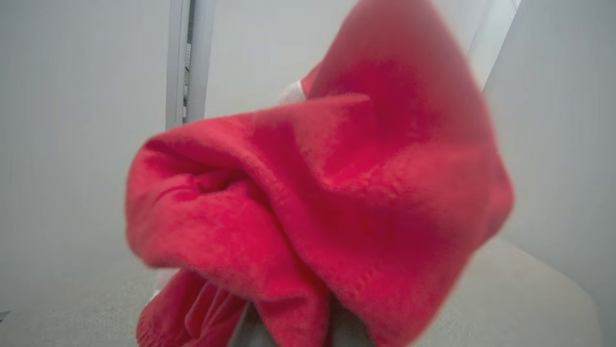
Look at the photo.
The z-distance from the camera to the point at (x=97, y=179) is 470 mm.
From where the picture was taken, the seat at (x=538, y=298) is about 455 mm away.
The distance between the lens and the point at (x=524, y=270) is 541 mm.
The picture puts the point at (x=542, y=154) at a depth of 685 mm.
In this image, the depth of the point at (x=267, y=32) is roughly 544 mm.
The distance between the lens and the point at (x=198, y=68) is 494 mm.
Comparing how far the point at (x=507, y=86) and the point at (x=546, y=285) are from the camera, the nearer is the point at (x=546, y=285).
